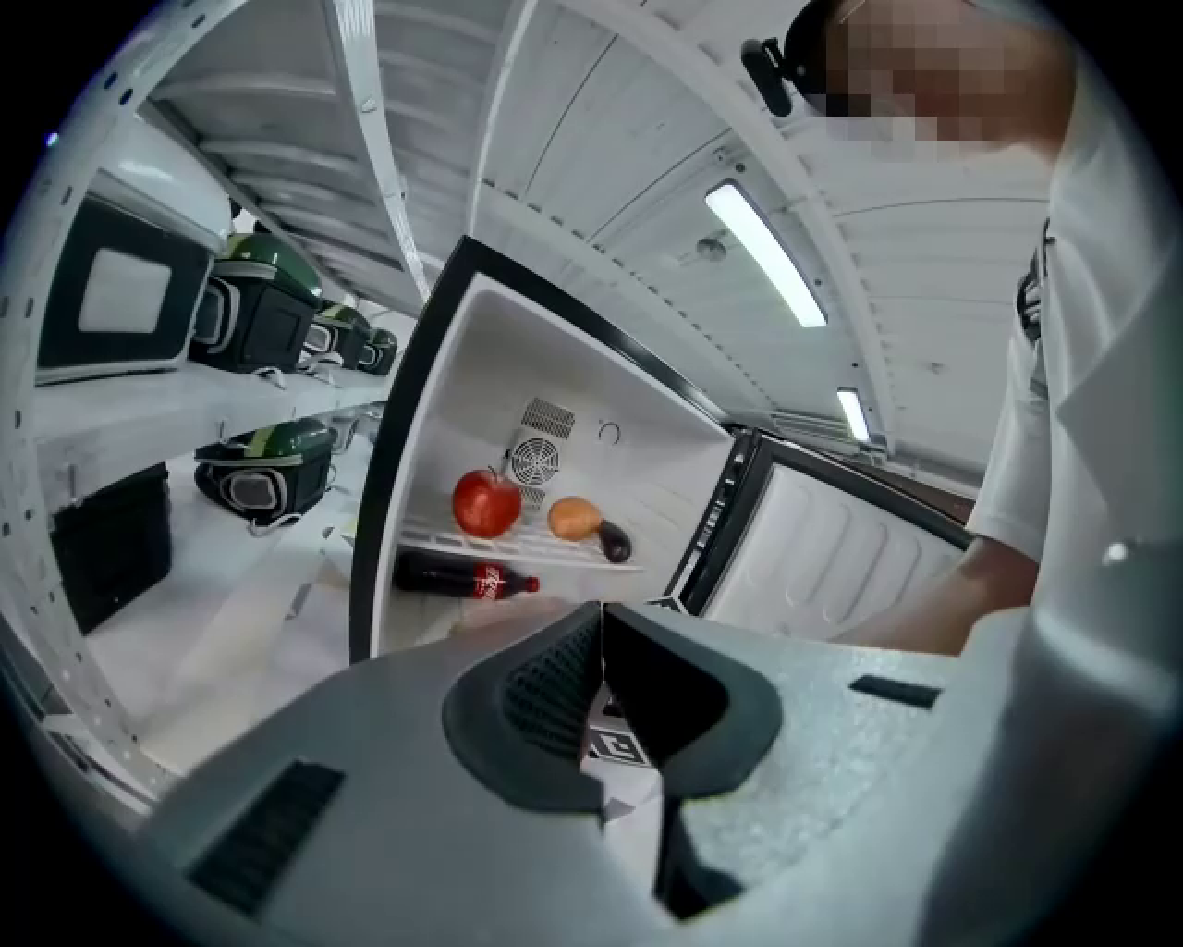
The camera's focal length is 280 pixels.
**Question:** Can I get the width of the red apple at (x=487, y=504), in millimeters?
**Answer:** Looks like 75 millimeters.

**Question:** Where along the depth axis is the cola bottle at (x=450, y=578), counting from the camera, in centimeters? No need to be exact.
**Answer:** It's 39 centimeters away.

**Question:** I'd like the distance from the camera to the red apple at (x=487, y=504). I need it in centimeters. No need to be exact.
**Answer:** 29 centimeters from the camera.

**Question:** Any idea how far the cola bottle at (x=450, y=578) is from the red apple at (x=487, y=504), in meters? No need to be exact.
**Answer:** Best guess: 0.19 meters.

